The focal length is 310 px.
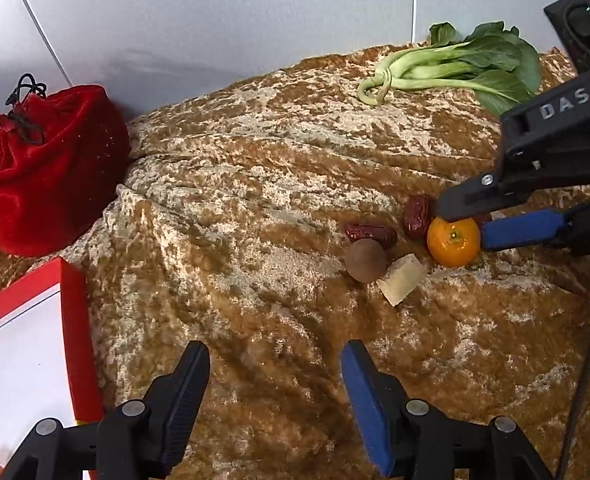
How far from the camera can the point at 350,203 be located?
199 millimetres

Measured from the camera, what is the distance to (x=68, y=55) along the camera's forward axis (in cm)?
21.4

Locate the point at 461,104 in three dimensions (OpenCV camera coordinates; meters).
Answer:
(0.157, -0.130, 0.246)

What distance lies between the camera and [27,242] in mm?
184

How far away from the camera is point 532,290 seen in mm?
137

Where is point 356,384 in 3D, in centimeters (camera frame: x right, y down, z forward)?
(2.1, 4.7, 9.4)

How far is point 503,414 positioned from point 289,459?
0.109m

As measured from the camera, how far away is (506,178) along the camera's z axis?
0.363ft

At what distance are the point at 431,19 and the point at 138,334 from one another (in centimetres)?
42.0

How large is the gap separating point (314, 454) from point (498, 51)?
0.384 meters

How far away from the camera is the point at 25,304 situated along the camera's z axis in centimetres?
17.0

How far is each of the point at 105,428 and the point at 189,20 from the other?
1.064 feet

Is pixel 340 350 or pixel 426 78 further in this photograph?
pixel 426 78

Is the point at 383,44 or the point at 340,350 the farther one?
the point at 383,44

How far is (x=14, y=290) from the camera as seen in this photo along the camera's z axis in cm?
15.8

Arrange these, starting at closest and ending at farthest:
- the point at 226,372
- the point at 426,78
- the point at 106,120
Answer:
the point at 226,372 → the point at 106,120 → the point at 426,78

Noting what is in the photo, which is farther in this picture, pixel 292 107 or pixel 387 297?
pixel 292 107

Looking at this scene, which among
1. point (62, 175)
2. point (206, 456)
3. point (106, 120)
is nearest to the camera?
point (206, 456)

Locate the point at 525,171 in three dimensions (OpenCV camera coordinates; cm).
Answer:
(9.7, -3.1, 10.4)

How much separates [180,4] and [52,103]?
0.490ft

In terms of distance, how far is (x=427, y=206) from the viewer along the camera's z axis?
0.185 metres

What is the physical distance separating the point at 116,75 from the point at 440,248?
0.334 metres

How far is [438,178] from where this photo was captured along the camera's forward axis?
18.8 centimetres
